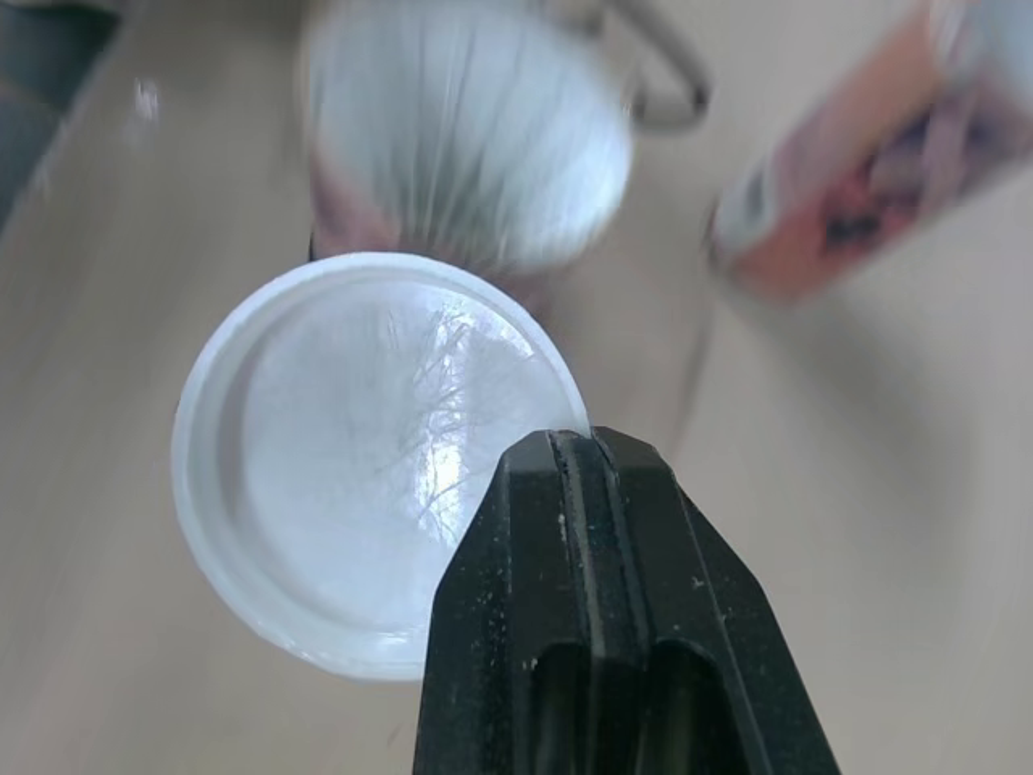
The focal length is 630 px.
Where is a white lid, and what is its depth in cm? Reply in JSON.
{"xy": [352, 407], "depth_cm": 11.2}
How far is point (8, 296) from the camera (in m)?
0.211
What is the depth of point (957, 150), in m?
0.207
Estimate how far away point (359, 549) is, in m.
0.109
